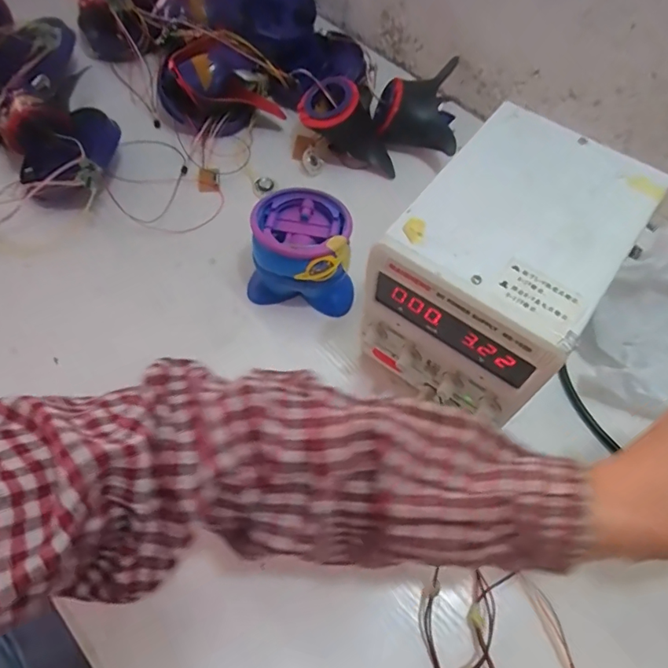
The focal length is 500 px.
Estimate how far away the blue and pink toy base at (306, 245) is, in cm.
43.7
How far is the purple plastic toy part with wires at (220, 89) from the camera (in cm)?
53.8
